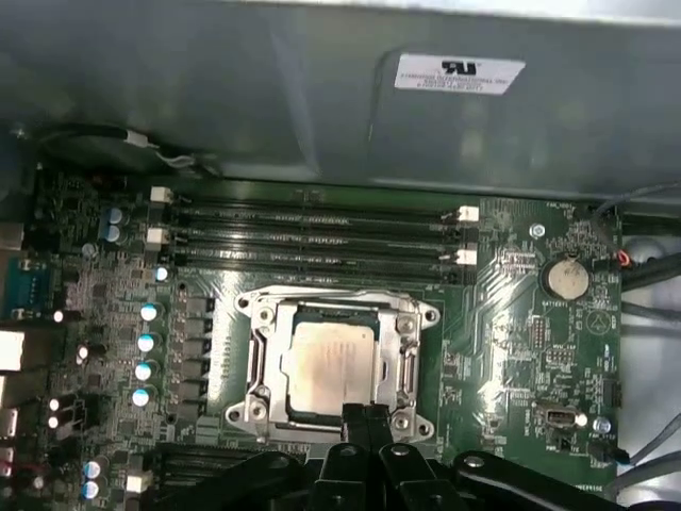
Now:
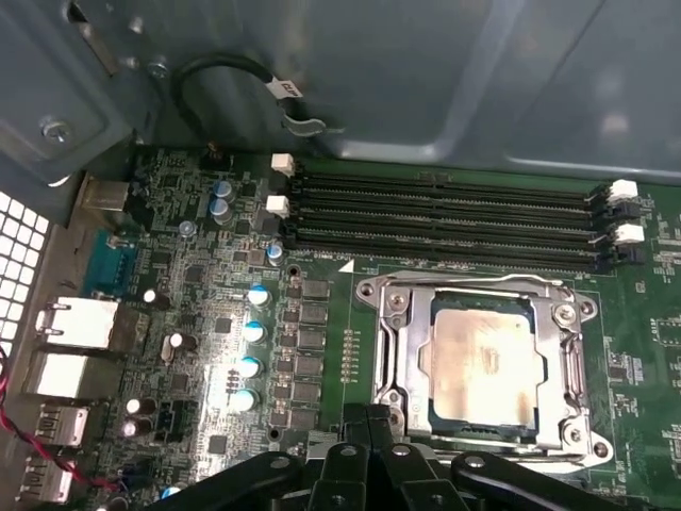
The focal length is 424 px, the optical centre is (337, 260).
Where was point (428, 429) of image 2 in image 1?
[285, 418]
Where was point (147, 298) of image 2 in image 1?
[56, 318]
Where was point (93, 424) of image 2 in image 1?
[28, 415]
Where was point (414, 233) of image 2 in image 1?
[285, 251]
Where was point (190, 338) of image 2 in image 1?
[100, 345]
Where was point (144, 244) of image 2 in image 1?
[54, 264]
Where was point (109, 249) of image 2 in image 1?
[22, 273]
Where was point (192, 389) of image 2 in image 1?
[104, 385]
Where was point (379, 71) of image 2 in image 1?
[220, 131]
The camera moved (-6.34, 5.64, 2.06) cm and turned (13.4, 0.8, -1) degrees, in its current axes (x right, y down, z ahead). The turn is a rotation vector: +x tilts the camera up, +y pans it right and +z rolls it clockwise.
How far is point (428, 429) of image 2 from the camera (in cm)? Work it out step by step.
Same point in image 1: (285, 418)
Lens distortion: small
Without the rotation = (285, 418) rotated by (-13.4, -0.8, 1) degrees = (268, 544)
Shift in x = 268 - 428 = -160 px
Pixels from centre = 268 - 337 = -69 px
Depth = (focal length * move right - pixels from centre * move ahead) / shift = (424 * (-6.34) - (-69) * 2.06) / (-160) = (-2688.16 - (-142.14)) / (-160) = -2546.02 / (-160) = 15.9 cm
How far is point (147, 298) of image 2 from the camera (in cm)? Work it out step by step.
Same point in image 1: (56, 318)
Lens distortion: small
Without the rotation = (56, 318) rotated by (-13.4, -0.8, 1) degrees = (28, 420)
Shift in y = 420 - 298 = 122 px
Pixels from centre = 420 - 260 = 160 px
Depth = (focal length * move down - pixels from centre * move ahead) / shift = (424 * 5.64 - 160 * 2.06) / 122 = (2391.36 - 329.6) / 122 = 2061.76 / 122 = 16.9 cm
